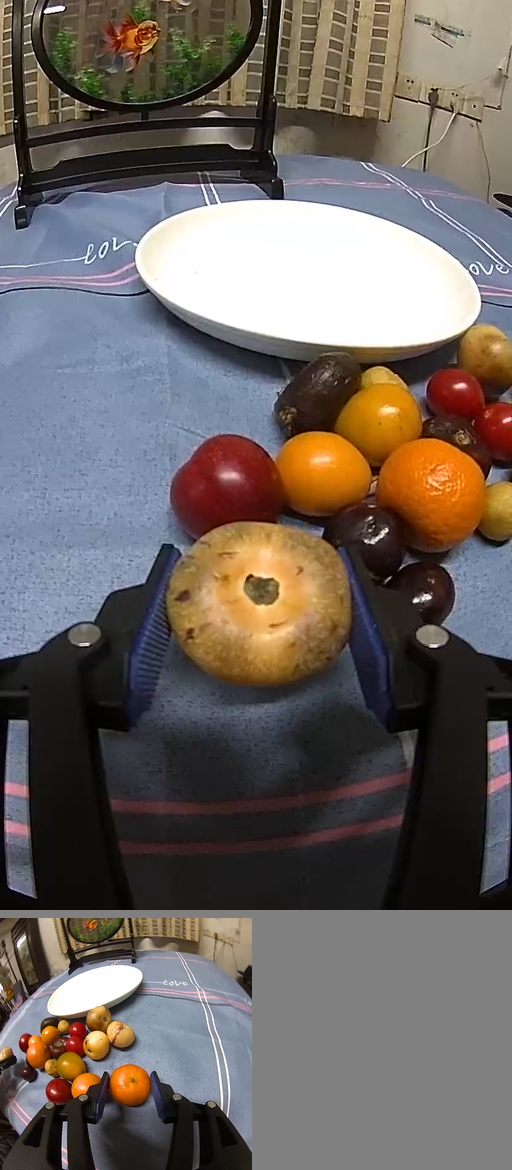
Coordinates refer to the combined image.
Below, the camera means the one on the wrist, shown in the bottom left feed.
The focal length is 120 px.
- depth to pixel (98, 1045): 6 inches
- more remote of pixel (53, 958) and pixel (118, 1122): pixel (53, 958)
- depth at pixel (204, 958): 17 inches
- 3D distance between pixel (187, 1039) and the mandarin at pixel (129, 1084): 4 inches
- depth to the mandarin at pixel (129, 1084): 4 inches
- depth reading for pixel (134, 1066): 5 inches
